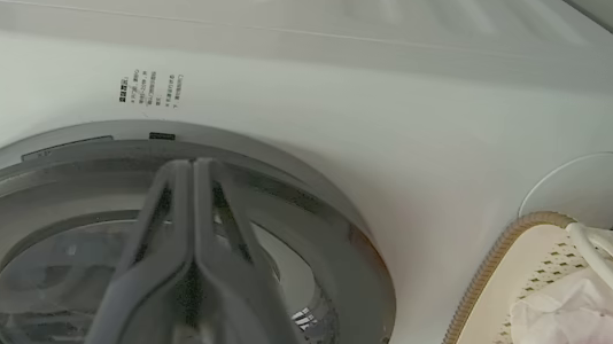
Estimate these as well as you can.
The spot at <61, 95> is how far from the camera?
0.387 m
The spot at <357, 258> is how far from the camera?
0.495 m
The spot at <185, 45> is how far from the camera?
0.410 m
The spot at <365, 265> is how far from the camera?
0.501 m
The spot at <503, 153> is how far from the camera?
0.509 m
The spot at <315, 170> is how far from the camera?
0.475 m
